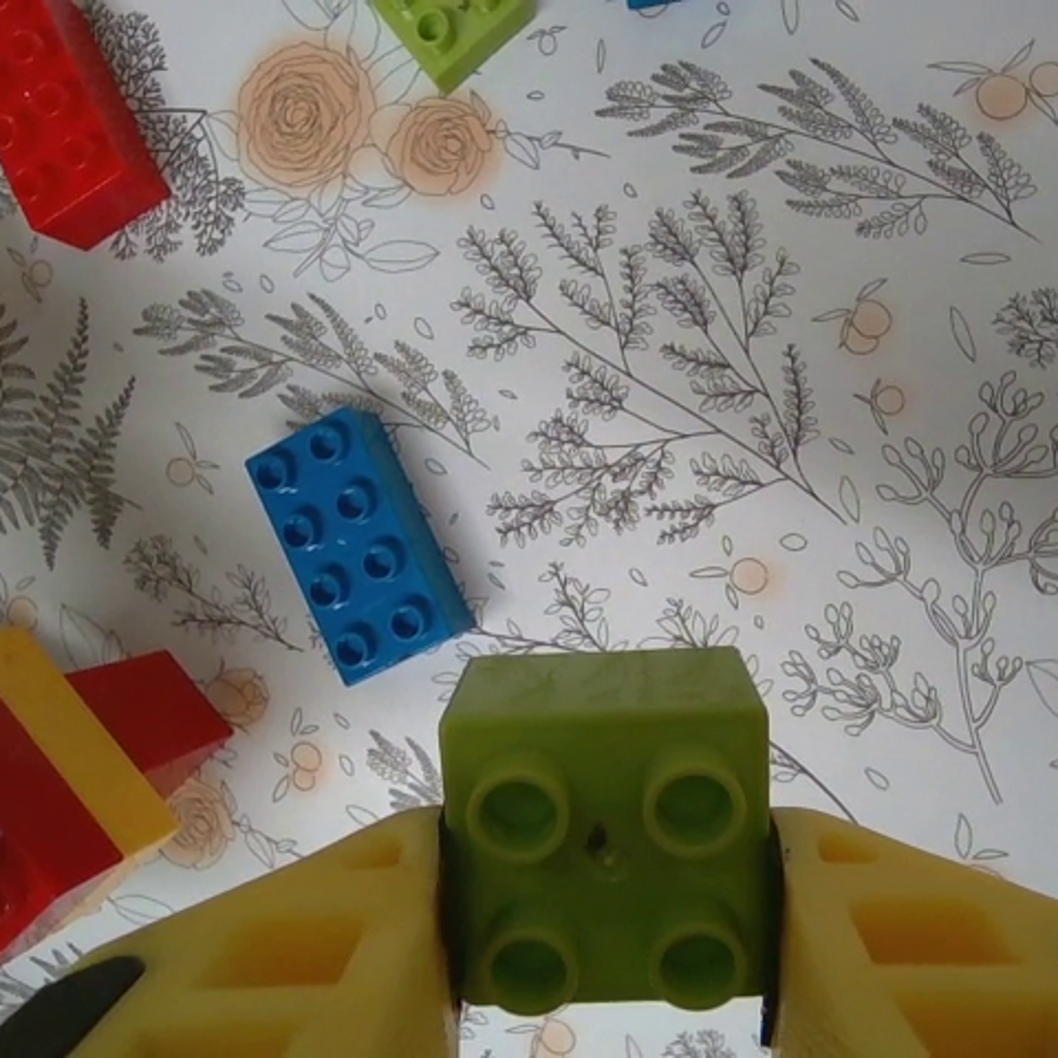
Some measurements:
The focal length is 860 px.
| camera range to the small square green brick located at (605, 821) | 8.3cm |
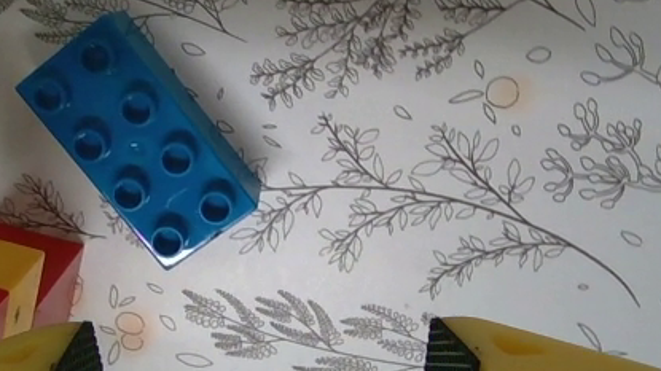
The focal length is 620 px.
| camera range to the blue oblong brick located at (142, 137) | 16.0cm |
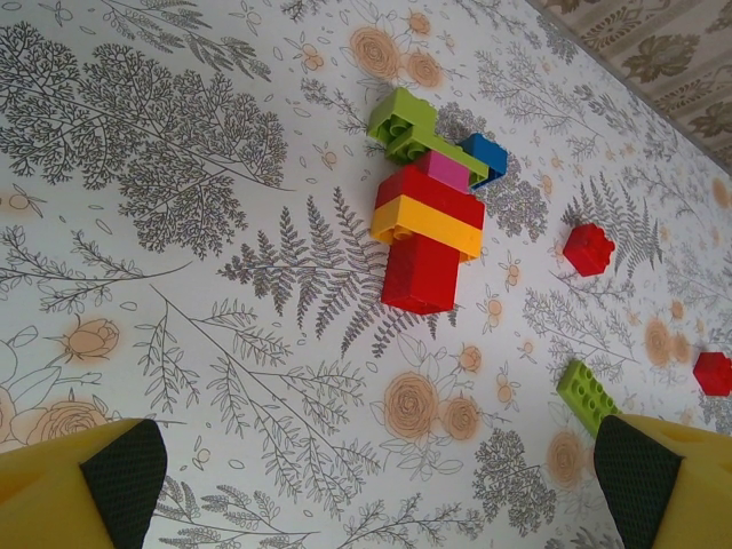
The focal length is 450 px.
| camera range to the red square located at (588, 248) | 36.0cm |
